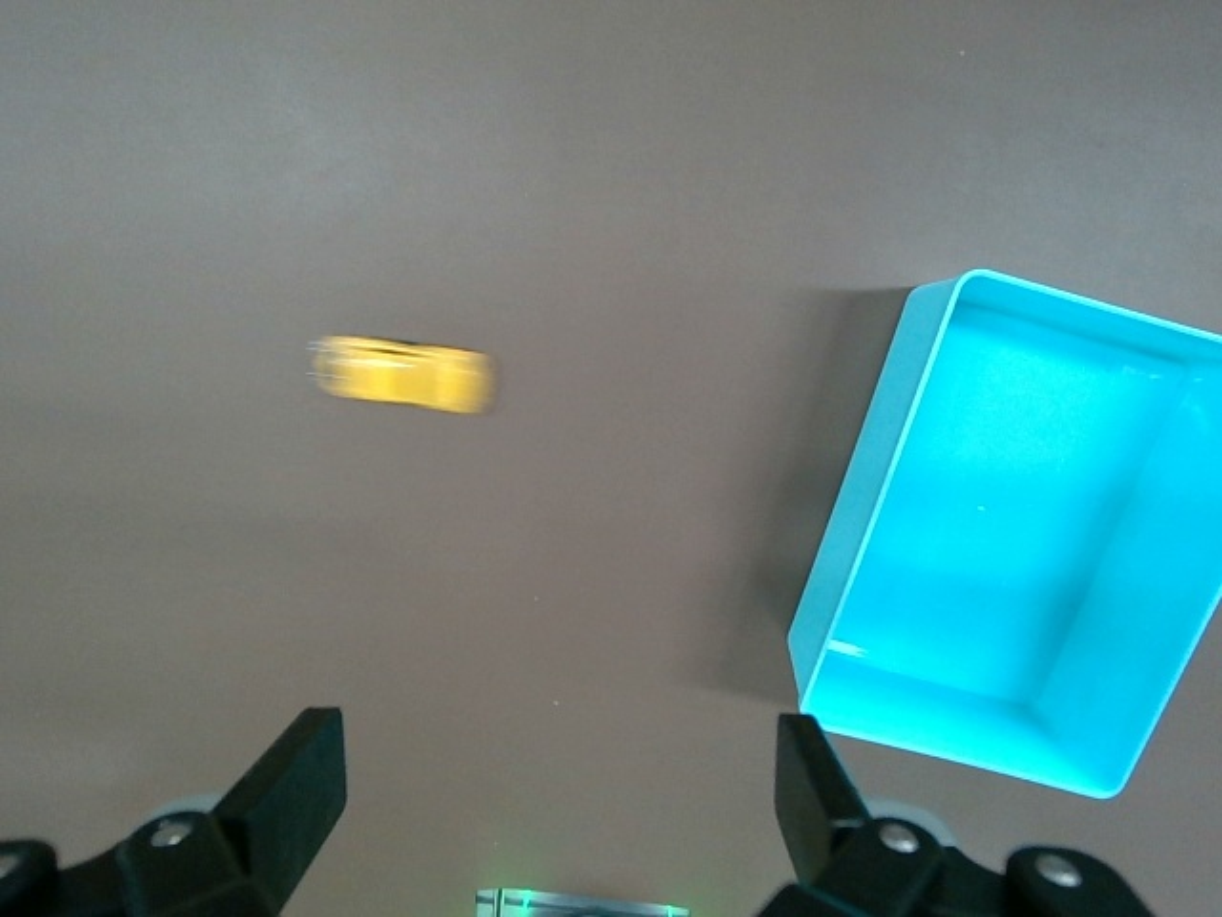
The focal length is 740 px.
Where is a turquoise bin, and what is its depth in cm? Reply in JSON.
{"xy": [1007, 602], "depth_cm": 59.0}
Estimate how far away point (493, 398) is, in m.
0.562
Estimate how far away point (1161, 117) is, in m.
0.507
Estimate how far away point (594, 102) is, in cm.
51.2
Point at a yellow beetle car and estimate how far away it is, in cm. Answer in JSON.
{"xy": [434, 377], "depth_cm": 55.9}
